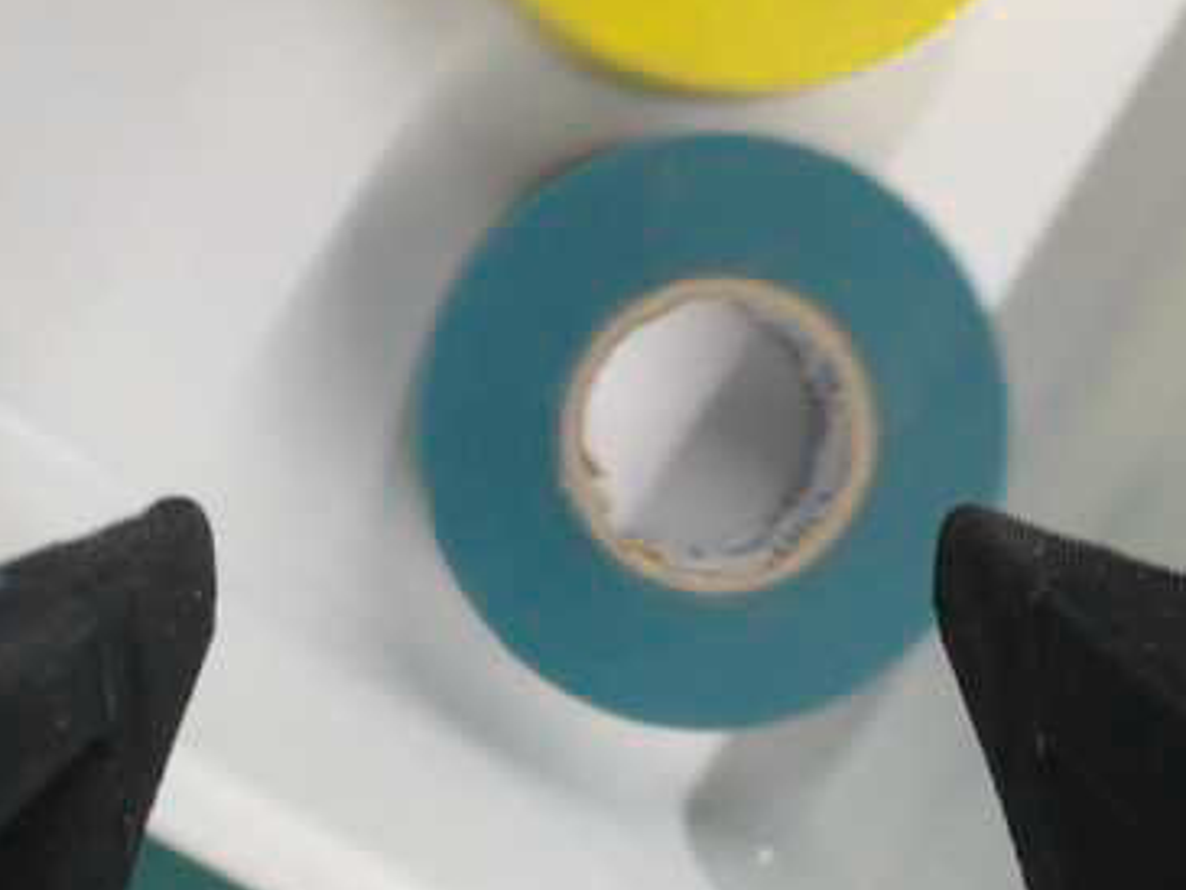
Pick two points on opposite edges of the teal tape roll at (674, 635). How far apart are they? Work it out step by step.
Real size ≈ 7.0 cm
Edges: (567, 690), (843, 163)
Apparent size = √((843 − 567)² + (690 − 163)²) = 595 px
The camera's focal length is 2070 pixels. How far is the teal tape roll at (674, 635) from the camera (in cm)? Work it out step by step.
Distance = focal length × real size / apparent size = 2070 × 7.0 / 595 = 24.4 cm
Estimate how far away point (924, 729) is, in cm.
26.5
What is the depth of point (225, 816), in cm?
21.3
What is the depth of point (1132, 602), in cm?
13.4
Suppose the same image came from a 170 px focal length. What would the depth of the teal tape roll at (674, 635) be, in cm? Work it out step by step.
Distance = focal length × real size / apparent size = 170 × 7.0 / 595 = 2.0 cm
